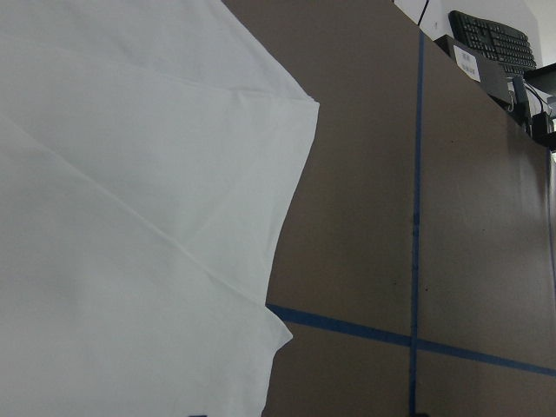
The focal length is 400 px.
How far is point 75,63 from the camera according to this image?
0.782ft

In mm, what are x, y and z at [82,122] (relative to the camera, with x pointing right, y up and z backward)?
(-113, 51, -234)

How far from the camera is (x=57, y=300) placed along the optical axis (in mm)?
208

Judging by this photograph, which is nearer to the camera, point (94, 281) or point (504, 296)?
point (94, 281)

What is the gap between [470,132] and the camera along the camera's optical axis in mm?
573

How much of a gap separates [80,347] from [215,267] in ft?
0.298

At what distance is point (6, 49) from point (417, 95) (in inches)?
16.77

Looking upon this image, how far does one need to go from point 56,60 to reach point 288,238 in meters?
0.195

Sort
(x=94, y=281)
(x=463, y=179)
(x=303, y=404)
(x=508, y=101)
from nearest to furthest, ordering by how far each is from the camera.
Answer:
1. (x=94, y=281)
2. (x=303, y=404)
3. (x=463, y=179)
4. (x=508, y=101)

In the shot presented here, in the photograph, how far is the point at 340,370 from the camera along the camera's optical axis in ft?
1.081

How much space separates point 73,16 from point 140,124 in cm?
7.4

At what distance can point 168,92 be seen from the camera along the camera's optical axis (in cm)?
27.4

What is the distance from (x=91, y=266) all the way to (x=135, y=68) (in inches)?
5.13

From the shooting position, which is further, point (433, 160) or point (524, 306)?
point (524, 306)

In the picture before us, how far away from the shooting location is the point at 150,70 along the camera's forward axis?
0.269 m

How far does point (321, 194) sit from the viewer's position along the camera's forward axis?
0.353 meters

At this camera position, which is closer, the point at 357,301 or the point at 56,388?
the point at 56,388

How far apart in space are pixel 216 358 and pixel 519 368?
0.474 m

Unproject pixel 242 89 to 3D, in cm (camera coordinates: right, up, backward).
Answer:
(-2.8, 9.5, -31.6)

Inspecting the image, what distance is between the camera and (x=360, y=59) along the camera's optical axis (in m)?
0.431

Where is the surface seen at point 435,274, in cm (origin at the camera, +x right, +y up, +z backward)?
(17.4, -7.1, -44.6)

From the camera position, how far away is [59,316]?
0.206m

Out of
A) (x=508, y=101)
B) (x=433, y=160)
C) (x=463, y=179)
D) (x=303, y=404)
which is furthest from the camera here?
(x=508, y=101)
